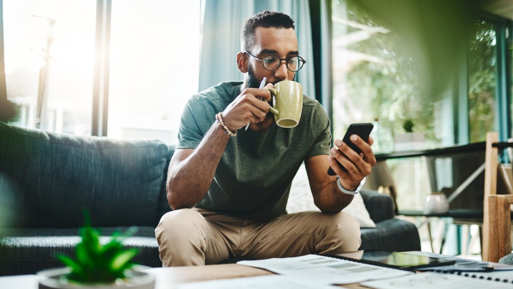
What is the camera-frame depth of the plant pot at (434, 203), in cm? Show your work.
Opposite edges: (423, 203), (449, 203)
Real size across the line of sight ~ 16.3 cm
Size in the image = 449 - 423 = 26 px
Focal length ~ 420 px
Depth = focal length * real size / size in the image = 420 * 16.3 / 26 = 263.3 cm
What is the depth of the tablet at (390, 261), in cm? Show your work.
Opposite edges: (327, 255), (455, 262)
Real size across the line of sight ~ 27.5 cm
Size in the image = sqrt((455 - 327)**2 + (262 - 255)**2) = 128 px
Depth = focal length * real size / size in the image = 420 * 27.5 / 128 = 90.2 cm
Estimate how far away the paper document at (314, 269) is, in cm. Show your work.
Opposite edges: (238, 262), (410, 272)
Real size across the line of sight ~ 33.0 cm
Size in the image = sqrt((410 - 238)**2 + (272 - 262)**2) = 172 px
Depth = focal length * real size / size in the image = 420 * 33.0 / 172 = 80.6 cm
